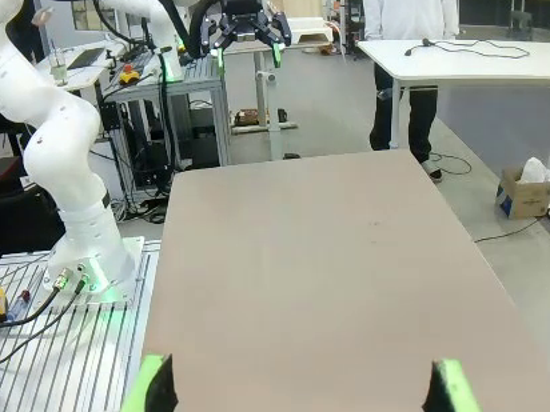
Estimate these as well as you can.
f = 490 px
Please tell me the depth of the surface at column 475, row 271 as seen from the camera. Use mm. 721
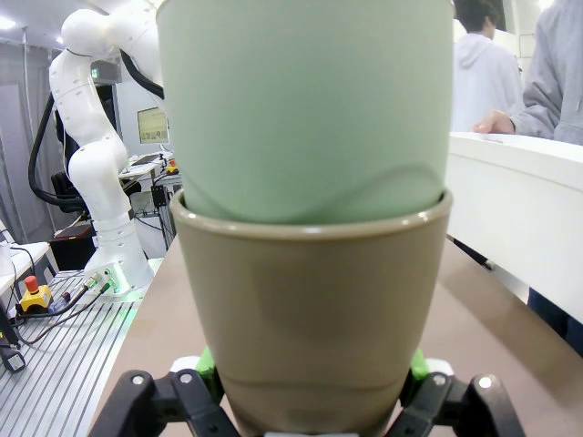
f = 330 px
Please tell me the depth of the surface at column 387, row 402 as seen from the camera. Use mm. 95
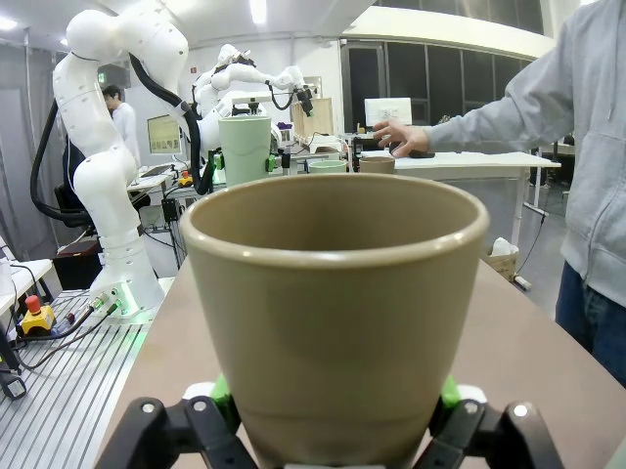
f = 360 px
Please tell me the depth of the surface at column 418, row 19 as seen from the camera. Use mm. 4109
